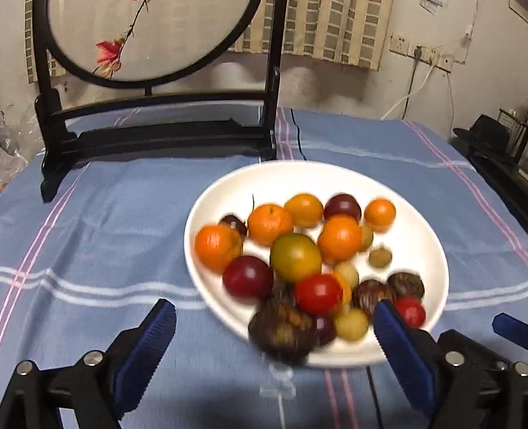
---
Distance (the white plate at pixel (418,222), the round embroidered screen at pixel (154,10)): 41.3 cm.
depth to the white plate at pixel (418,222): 27.4 cm.
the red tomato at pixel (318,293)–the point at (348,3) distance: 94.0 cm.
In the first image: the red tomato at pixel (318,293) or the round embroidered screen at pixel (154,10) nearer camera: The red tomato.
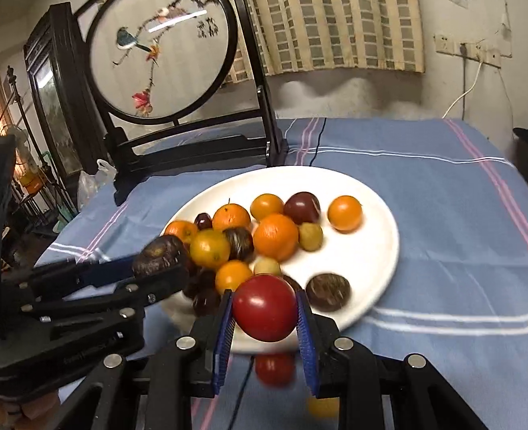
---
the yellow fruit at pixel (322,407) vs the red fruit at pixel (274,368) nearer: The yellow fruit.
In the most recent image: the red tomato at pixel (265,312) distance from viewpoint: 10.0 cm.
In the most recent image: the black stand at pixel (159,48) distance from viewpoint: 32.1 cm.
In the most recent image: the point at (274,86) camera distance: 96.1 cm.
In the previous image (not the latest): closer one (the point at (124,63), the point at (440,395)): The point at (440,395).
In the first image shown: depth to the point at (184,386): 15.7 cm.
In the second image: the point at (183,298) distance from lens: 21.9 cm.
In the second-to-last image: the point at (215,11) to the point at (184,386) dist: 40.1 cm.
